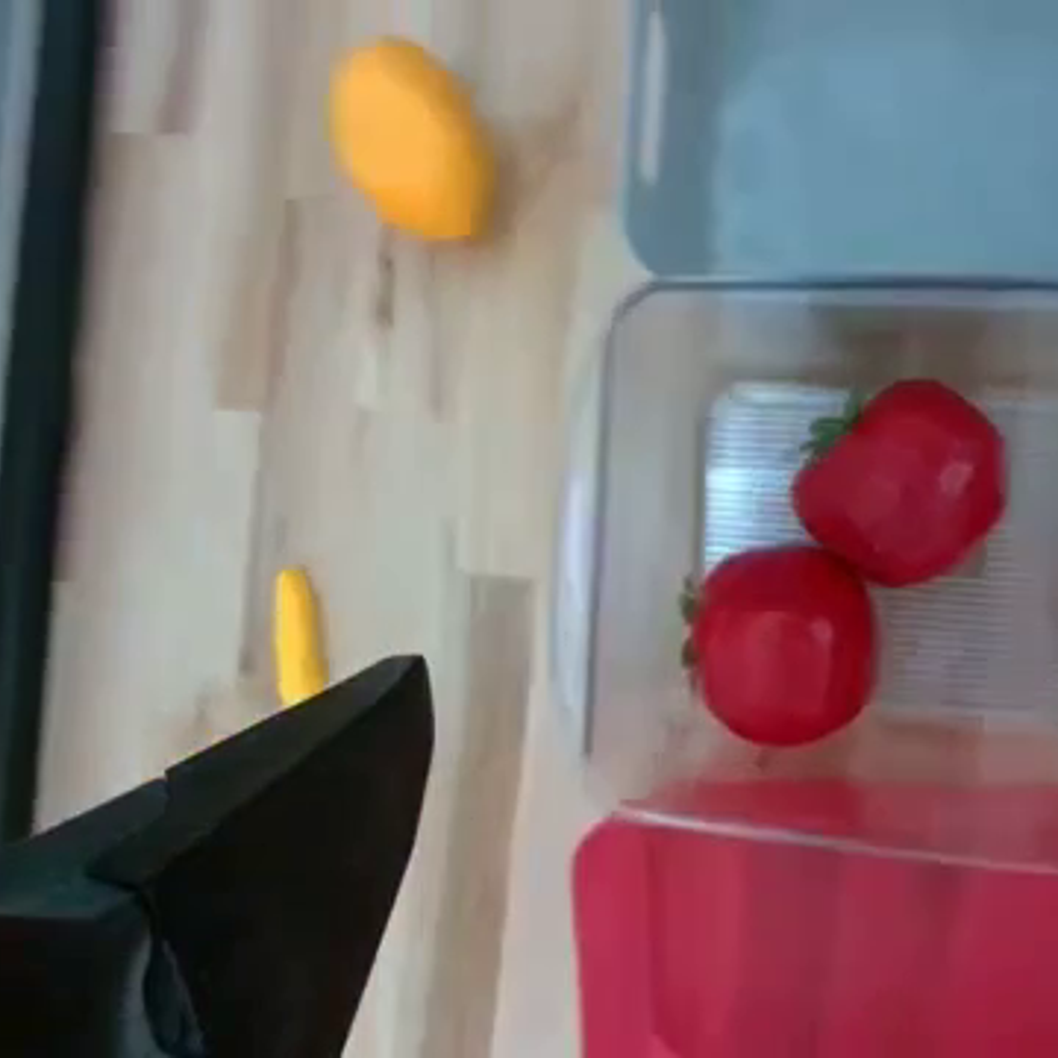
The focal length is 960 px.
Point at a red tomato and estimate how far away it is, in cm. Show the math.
Pixel: (897, 495)
Edges: (832, 547), (973, 406)
Size in pixels = √((973 − 832)² + (547 − 406)²) = 199 px
Real size ≈ 6.2 cm
Distance = focal length × real size ÷ size in pixels = 960 × 6.2 ÷ 199 = 29.9 cm
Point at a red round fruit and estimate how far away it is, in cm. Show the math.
Pixel: (780, 650)
Edges: (781, 548), (781, 745)
Size in pixels = 745 − 548 = 197 px
Real size ≈ 6.4 cm
Distance = focal length × real size ÷ size in pixels = 960 × 6.4 ÷ 197 = 31.2 cm
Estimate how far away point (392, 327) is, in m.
0.394
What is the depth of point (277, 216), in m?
0.403
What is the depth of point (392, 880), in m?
0.096
